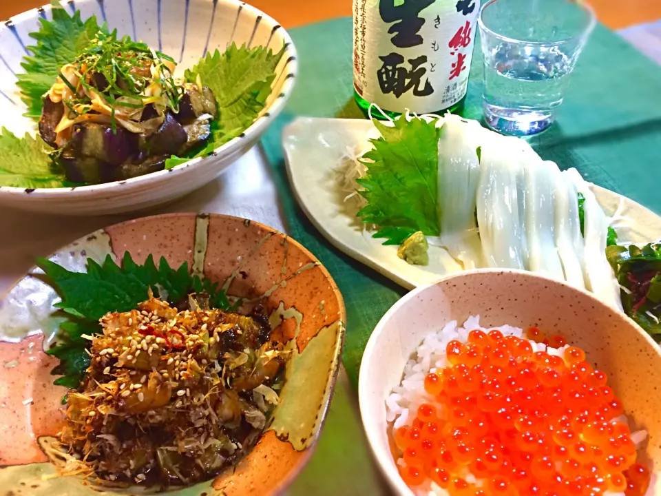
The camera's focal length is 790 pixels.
Between the squid sashimi at (459, 189) and the eggplant dish at (171, 395), which is further from where the shot was taken? The squid sashimi
Could you tell me the width of the clear liquid in glass at (524, 86), in cm? A rough figure will do. 5 centimeters
Width across the eggplant dish at (171, 395), please. [cm] A rough figure will do. 10 centimeters
What distance is there between the eggplant dish at (171, 395) and the squid sashimi at (459, 189), in cm? A rough figure will do. 18 centimeters
what is distance of the clear liquid in glass at (524, 86) to the camera
[cm] A rough figure will do. 46 centimeters
